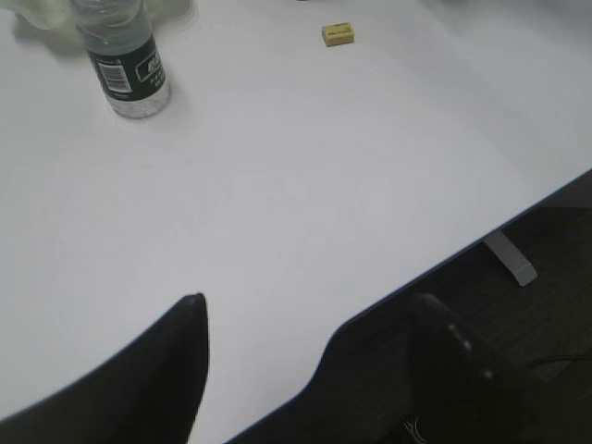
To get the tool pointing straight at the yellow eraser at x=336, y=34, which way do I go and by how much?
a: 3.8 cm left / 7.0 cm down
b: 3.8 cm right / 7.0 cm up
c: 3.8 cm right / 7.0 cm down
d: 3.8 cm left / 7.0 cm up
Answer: b
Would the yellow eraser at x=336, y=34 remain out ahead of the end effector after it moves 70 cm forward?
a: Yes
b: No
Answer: b
